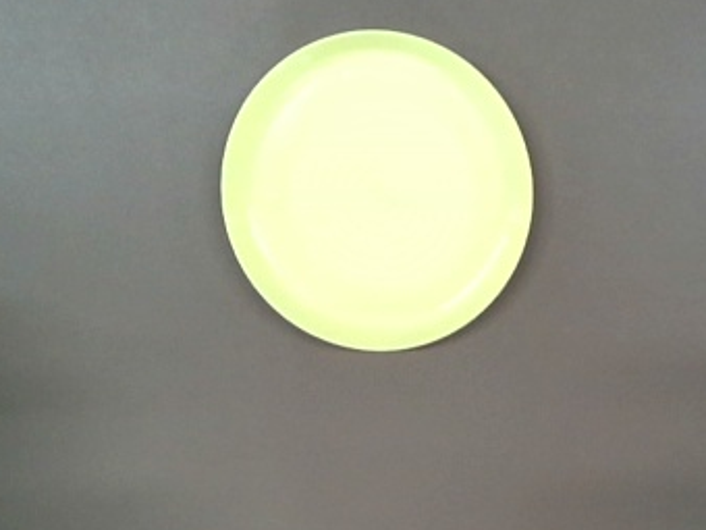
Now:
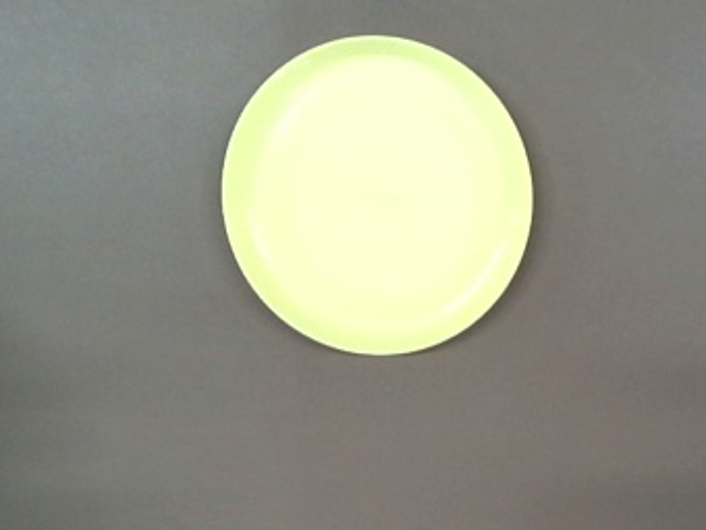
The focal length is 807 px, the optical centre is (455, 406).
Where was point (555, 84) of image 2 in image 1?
[555, 79]
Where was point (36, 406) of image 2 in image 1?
[35, 402]
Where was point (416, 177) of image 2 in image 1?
[416, 173]
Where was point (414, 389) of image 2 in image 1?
[413, 385]
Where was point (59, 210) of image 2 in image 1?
[58, 206]
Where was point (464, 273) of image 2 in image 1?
[463, 269]
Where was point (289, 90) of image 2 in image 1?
[289, 85]
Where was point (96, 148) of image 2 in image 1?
[96, 143]
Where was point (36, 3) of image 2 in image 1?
out of view
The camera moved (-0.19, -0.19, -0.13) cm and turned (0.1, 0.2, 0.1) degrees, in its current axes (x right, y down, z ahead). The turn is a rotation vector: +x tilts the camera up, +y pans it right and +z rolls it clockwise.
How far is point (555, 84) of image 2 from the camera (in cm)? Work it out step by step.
Same point in image 1: (555, 79)
Lens distortion: small
With the camera's turn undone = (555, 79) rotated by (-0.1, -0.2, -0.1) degrees = (552, 81)
Parallax in x = 552 - 555 = -3 px, too small to triangulate
Depth by eye ≈ 47.9 cm
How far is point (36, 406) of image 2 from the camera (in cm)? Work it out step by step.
Same point in image 1: (35, 402)
Lens distortion: small
With the camera's turn undone = (35, 402) rotated by (-0.1, -0.2, -0.1) degrees = (31, 404)
Parallax in x = 31 - 36 = -5 px, too small to triangulate
Depth by eye ≈ 52.8 cm
